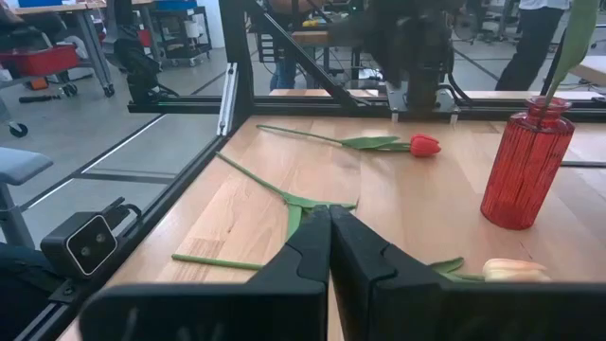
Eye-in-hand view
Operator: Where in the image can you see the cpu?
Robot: I'd need a view that shows the cpu, and this one doesn't.
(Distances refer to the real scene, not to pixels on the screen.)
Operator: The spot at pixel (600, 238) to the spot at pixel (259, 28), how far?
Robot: I'd say 56.6 cm.
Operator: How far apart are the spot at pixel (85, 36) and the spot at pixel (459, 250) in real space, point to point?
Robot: 421.4 cm
